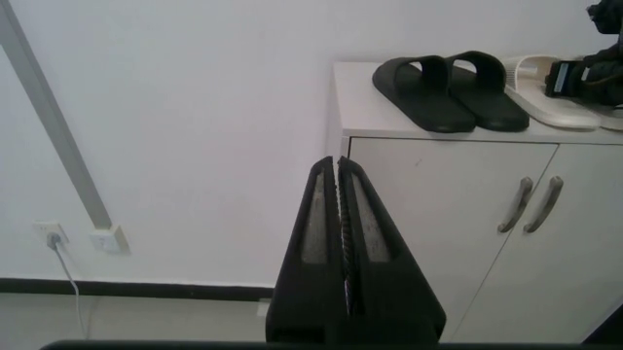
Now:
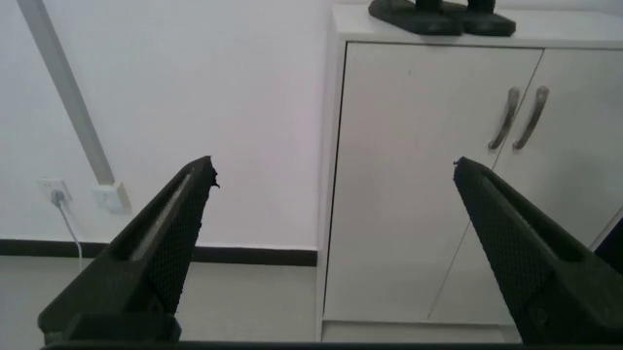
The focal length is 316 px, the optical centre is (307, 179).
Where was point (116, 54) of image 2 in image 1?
[112, 107]
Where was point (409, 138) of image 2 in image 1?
[414, 223]
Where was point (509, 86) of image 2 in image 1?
[521, 176]
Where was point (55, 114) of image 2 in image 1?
[50, 162]
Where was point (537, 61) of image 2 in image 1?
[552, 155]
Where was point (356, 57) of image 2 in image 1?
[362, 150]
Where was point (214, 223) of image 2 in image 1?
[213, 264]
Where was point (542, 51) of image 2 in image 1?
[557, 145]
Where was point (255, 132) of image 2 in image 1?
[255, 181]
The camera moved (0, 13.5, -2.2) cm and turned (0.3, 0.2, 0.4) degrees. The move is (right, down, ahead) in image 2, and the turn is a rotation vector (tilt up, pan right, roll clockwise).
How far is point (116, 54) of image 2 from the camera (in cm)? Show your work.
Match in image 1: (112, 107)
Lens distortion: small
Without the rotation = (112, 107) rotated by (-0.3, -0.2, -0.4) degrees = (110, 110)
Shift in y = 110 - 54 = 56 px
Pixels from centre = 110 - 179 = -69 px
Depth = (focal length * move down - pixels from centre * move ahead) / shift = (316 * 13.5 - (-69) * (-2.2)) / 56 = (4266 - 151.8) / 56 = 4114.2 / 56 = 73.5 cm
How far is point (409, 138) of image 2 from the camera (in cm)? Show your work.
Match in image 1: (414, 223)
Lens distortion: small
Without the rotation = (414, 223) rotated by (-0.3, -0.2, -0.4) degrees = (413, 224)
Shift in y = 224 - 138 = 86 px
Pixels from centre = 224 - 179 = 45 px
Depth = (focal length * move down - pixels from centre * move ahead) / shift = (316 * 13.5 - 45 * (-2.2)) / 86 = (4266 - (-99)) / 86 = 4365 / 86 = 50.8 cm
